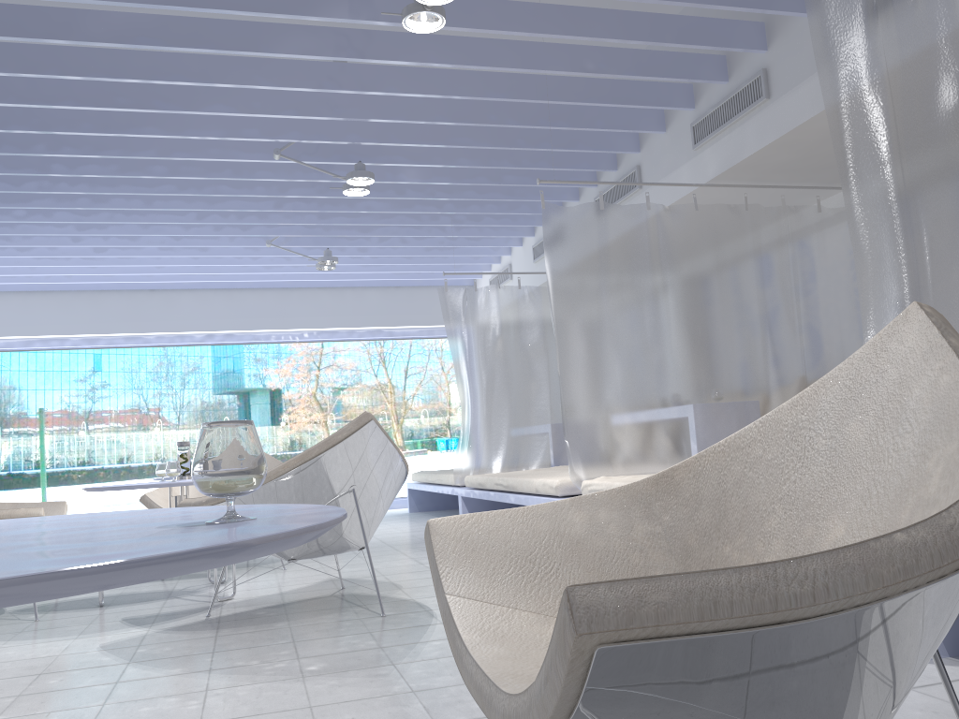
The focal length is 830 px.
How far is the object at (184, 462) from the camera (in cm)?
397.6
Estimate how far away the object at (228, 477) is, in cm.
76.9
